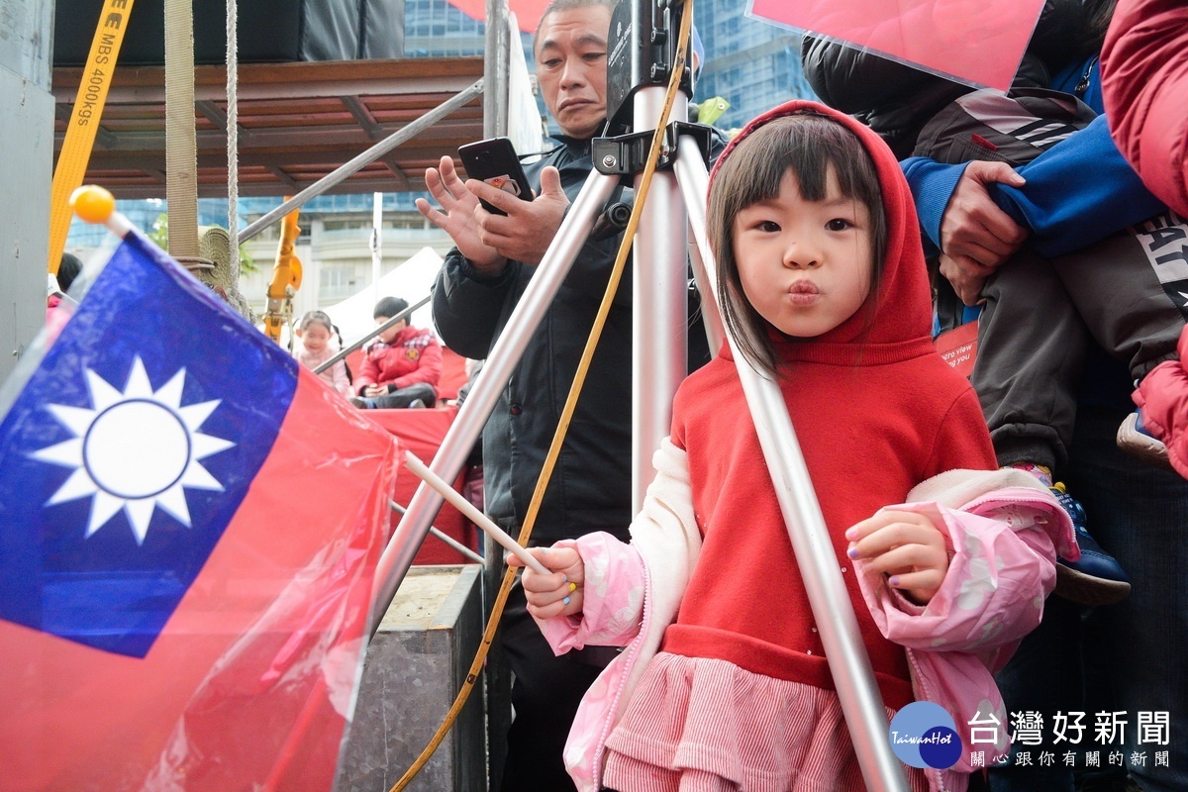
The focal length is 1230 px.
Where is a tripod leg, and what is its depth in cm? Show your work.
Pixel: (488, 388)
Endpoints: (370, 624), (602, 174)
Apparent size = √((602 − 370)² + (624 − 174)²) = 506 px
Real size ≈ 59.3 cm
Distance = focal length × real size / apparent size = 1230 × 59.3 / 506 = 144.1 cm
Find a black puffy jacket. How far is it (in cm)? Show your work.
Pixel: (550, 378)
Endpoints: (560, 139), (564, 538)
Apparent size = √((564 − 560)² + (538 − 139)²) = 399 px
Real size ≈ 58.9 cm
Distance = focal length × real size / apparent size = 1230 × 58.9 / 399 = 181.6 cm
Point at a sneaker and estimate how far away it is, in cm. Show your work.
Pixel: (1091, 563)
Endpoints: (1057, 481), (1103, 605)
Apparent size = √((1103 − 1057)² + (605 − 481)²) = 132 px
Real size ≈ 14.5 cm
Distance = focal length × real size / apparent size = 1230 × 14.5 / 132 = 135.1 cm
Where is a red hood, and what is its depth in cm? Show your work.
Pixel: (899, 261)
Endpoints: (824, 105), (911, 345)
Apparent size = √((911 − 824)² + (345 − 105)²) = 255 px
Real size ≈ 27.4 cm
Distance = focal length × real size / apparent size = 1230 × 27.4 / 255 = 132.2 cm
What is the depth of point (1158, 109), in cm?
121.7
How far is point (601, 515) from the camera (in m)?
1.788
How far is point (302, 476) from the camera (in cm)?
117.5
